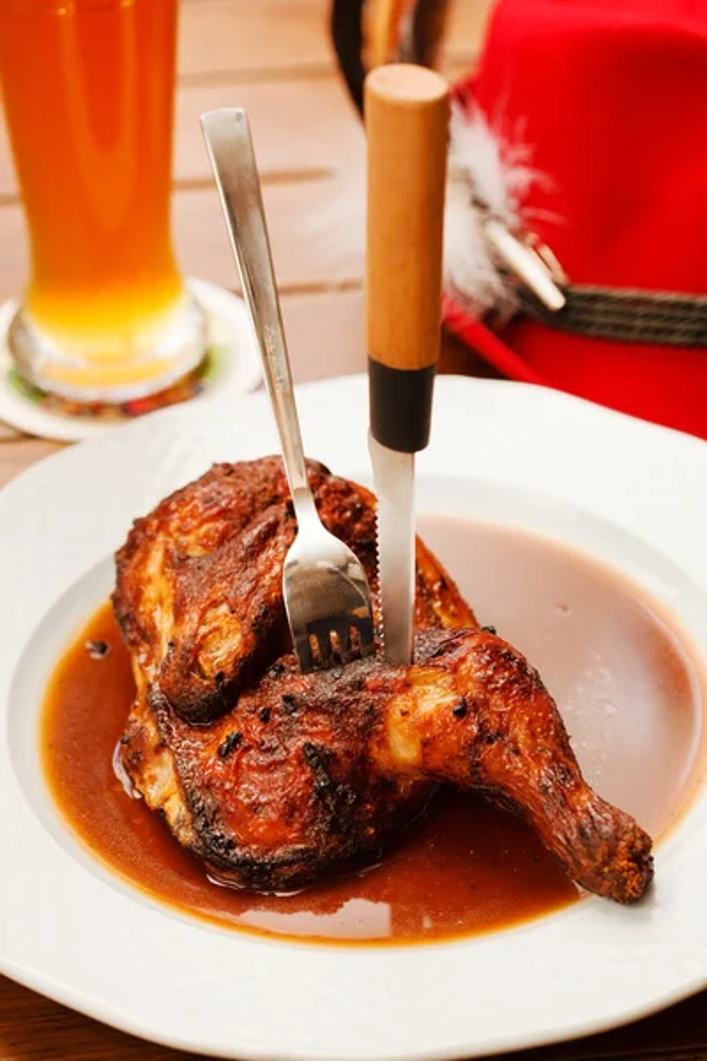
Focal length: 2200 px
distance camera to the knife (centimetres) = 63.7
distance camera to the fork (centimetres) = 74.9
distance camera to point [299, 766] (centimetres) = 71.2
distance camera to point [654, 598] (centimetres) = 85.3
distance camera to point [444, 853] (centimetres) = 73.7
